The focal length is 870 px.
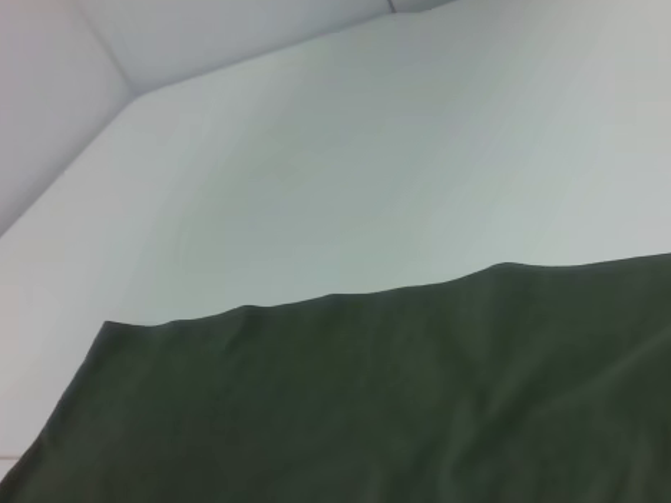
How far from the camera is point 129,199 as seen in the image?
88.9 centimetres

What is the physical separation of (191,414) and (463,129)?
30.8cm

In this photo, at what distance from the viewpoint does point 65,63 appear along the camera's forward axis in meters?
1.090

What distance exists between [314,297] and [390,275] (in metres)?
0.055

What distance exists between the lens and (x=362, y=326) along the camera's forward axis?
0.518m

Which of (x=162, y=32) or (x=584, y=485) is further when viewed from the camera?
(x=162, y=32)

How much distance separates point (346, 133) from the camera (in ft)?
2.533

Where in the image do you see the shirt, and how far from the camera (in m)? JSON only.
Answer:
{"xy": [455, 444], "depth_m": 0.406}

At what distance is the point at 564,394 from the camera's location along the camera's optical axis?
0.399 meters

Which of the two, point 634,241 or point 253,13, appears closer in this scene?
point 634,241

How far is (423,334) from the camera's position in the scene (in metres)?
0.484

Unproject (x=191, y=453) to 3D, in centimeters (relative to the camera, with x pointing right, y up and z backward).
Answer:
(-8.2, -11.6, -49.4)

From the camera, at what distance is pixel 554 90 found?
661 mm

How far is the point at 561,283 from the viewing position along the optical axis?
46.5 centimetres

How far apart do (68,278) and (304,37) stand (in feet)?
1.381

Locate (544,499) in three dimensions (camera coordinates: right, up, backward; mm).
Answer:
(87, -103, -358)

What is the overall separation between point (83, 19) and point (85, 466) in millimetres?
739

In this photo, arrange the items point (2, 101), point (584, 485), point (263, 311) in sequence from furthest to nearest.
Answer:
point (2, 101), point (263, 311), point (584, 485)
